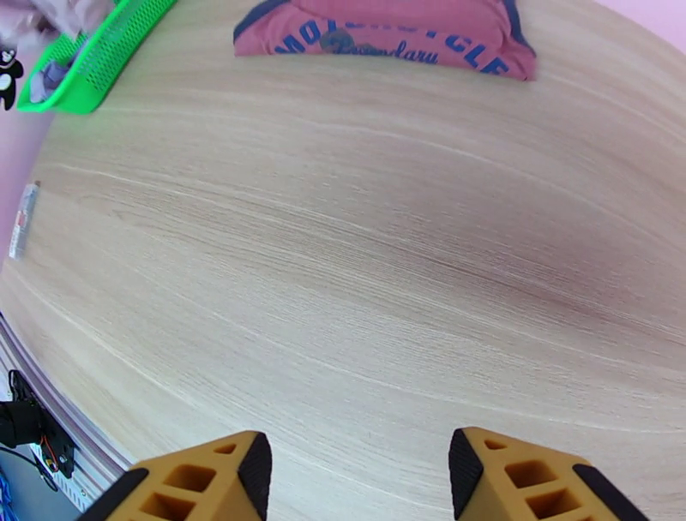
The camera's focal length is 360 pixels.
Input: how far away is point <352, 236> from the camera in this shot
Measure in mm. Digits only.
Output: 275
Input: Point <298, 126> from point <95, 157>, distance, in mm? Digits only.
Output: 295
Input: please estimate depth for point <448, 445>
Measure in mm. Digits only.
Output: 235
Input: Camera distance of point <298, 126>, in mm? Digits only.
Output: 301
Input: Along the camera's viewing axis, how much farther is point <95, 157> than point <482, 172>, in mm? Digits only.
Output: 90
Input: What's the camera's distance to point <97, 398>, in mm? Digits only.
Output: 295
